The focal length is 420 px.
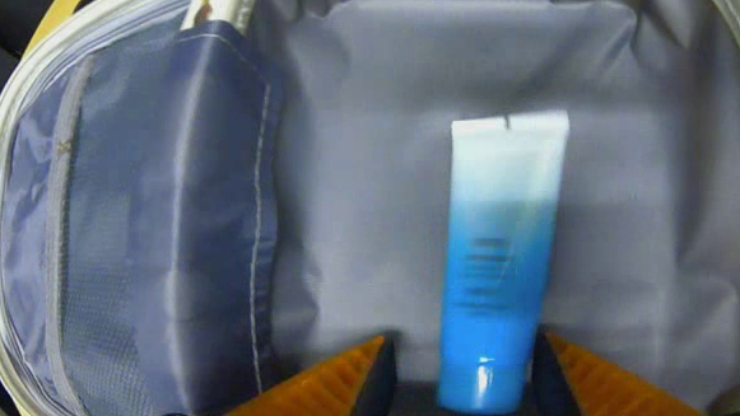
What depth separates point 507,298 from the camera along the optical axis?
0.396 ft

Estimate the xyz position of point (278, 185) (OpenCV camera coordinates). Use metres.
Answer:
(-0.036, -0.009, 0.154)

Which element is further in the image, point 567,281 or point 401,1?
point 401,1

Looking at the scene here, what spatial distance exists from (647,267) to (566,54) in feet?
0.37

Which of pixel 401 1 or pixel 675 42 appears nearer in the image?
pixel 675 42

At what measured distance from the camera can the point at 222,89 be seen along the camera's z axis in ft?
0.42

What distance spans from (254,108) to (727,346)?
0.669 ft

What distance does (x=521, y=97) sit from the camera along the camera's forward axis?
0.514 ft

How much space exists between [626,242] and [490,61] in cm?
10.7

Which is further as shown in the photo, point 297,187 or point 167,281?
point 297,187

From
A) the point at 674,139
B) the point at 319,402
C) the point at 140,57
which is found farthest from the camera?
the point at 140,57

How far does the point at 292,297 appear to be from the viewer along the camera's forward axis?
0.15m

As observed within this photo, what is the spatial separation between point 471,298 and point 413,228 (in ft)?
0.14

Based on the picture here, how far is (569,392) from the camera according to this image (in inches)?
3.67

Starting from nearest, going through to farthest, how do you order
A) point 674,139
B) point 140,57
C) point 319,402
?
point 319,402, point 674,139, point 140,57

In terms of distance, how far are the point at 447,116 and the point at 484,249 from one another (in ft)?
0.23

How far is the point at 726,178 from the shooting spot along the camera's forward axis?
0.10 m

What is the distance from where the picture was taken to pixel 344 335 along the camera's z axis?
152 millimetres

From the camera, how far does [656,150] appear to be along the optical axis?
0.13 meters

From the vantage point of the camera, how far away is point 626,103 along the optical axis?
0.14 meters

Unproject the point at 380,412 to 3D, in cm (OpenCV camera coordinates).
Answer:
(-0.1, 7.7, 11.9)

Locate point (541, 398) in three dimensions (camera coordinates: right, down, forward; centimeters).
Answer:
(5.3, 7.5, 11.4)

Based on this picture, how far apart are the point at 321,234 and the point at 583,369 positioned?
110 mm
